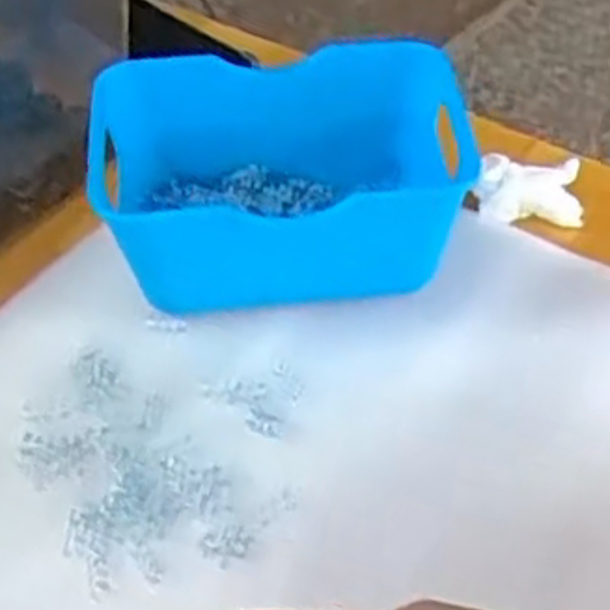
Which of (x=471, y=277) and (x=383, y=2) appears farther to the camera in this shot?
(x=383, y=2)

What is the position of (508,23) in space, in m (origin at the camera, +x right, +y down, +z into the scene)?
(0.272, -0.377, 1.515)

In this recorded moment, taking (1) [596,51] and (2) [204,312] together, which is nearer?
(2) [204,312]

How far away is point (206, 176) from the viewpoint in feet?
1.68

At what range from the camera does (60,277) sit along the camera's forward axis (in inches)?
19.60

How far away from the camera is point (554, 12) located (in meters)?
1.54

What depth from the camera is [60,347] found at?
46.5cm

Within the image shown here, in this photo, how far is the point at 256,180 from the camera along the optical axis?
1.686 ft

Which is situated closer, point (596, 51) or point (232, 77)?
point (232, 77)

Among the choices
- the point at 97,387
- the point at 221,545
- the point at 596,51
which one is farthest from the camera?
the point at 596,51

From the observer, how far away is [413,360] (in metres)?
0.46

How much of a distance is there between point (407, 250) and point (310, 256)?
0.04 meters

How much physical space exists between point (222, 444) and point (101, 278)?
0.346ft

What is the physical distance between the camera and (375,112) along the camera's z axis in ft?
1.66

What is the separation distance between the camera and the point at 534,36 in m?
1.50

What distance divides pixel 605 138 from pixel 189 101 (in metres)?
0.95

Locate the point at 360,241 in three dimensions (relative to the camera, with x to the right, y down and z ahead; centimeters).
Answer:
(2.2, -2.5, 45.1)

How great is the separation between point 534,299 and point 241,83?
0.16 m

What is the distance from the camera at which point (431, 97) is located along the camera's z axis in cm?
50.1

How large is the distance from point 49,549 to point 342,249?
6.24 inches

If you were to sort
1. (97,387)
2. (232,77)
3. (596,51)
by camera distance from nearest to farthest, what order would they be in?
(97,387), (232,77), (596,51)

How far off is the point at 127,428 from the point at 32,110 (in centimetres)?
19.5

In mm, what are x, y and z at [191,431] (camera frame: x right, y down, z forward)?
(-43, 48, 433)
